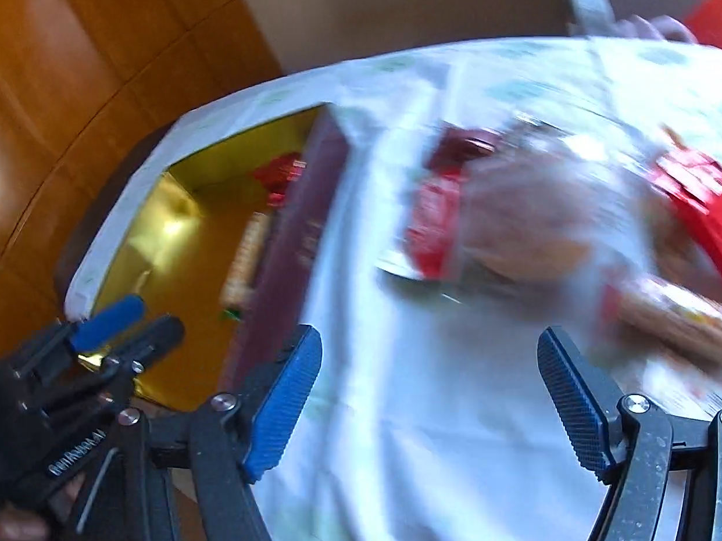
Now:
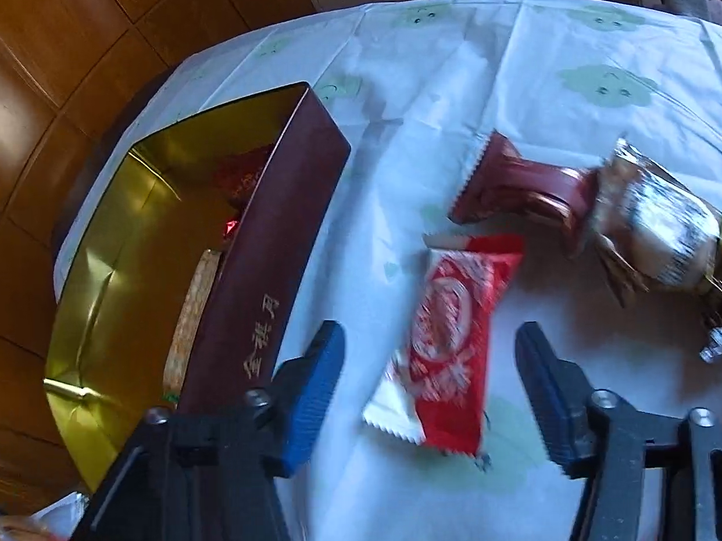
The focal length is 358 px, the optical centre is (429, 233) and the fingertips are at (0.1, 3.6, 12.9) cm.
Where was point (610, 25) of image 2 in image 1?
[519, 54]
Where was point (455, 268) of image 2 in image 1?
[433, 187]
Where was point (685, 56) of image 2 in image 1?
[573, 63]
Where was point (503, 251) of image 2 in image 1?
[459, 177]
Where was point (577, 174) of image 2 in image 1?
[498, 133]
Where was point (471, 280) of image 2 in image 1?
[442, 190]
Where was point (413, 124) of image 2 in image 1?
[394, 128]
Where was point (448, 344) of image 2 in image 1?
[433, 223]
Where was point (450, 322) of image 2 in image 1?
[433, 212]
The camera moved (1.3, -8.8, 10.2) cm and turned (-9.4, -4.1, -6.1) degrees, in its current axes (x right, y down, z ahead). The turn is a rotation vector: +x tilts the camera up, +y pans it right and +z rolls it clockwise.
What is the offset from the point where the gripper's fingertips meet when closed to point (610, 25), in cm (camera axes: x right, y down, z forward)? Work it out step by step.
In image 1: (519, 54)
Lens distortion: too large to triangulate
Estimated depth ≈ 22.6 cm
Right of the camera ≈ 14.7 cm
Down from the camera ≈ -16.8 cm
From the fingertips = (right, down, depth) - fingertips = (14.7, -16.8, 22.6) - (0.1, 3.6, 12.9) = (14.6, -20.4, 9.7) cm
Between the fingers? no
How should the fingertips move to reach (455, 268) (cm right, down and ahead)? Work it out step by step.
In image 1: (433, 187)
Lens distortion: small
Corrected for the turn = (433, 187) rotated by (9.4, 4.1, 6.1) degrees = (468, 127)
Parallax in y = 127 - 268 = -141 px
Pixels from centre = 127 - 233 = -106 px
Depth = (focal length * move down - pixels from centre * move ahead) / parallax = (358 * (-8.8) - (-106) * 10.2) / (-141) = (-3150.4 - (-1081.2)) / (-141) = -2069.2 / (-141) = 14.7 cm
Right of the camera = (x - centre x) * depth / focal length = (455 - 429) * 14.7 / 358 = 1.1 cm
Down from the camera = (y - centre y) * depth / focal length = (268 - 233) * 14.7 / 358 = 1.4 cm
From the fingertips = (right, down, depth) - fingertips = (1.1, 1.4, 14.7) - (0.1, 3.6, 12.9) = (1.0, -2.2, 1.8) cm
Between the fingers? no
